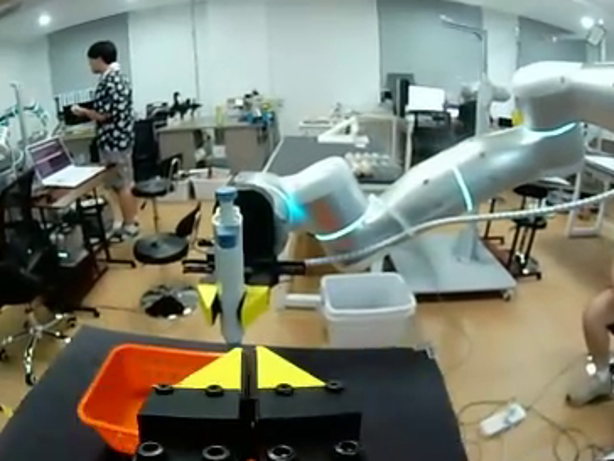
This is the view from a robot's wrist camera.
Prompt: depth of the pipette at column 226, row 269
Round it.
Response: approx. 1 ft

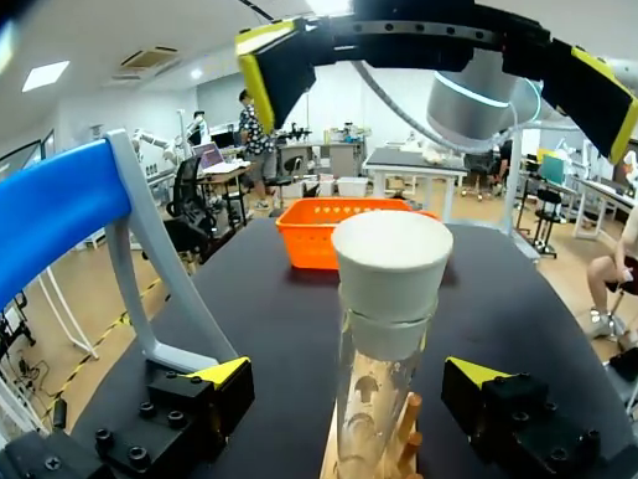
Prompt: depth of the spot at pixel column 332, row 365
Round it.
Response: approx. 1 ft

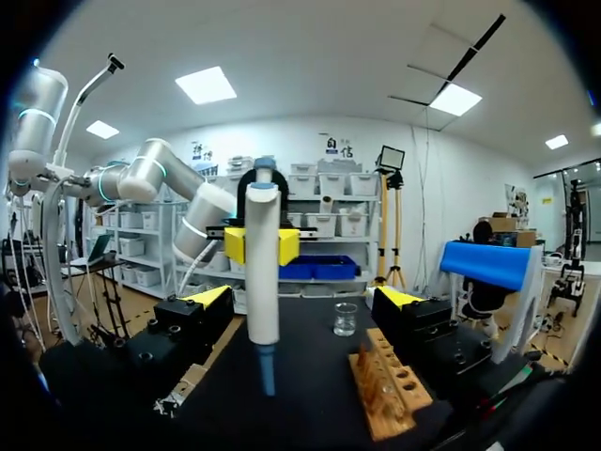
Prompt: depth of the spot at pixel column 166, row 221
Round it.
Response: approx. 7 ft

